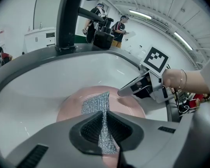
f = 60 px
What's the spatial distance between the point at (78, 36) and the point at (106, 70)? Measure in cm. 207.9
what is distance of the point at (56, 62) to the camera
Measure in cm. 10.9
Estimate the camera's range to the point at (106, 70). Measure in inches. 10.7
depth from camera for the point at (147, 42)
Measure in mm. 2868
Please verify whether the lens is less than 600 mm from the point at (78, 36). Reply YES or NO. NO.
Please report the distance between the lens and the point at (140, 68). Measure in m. 0.184
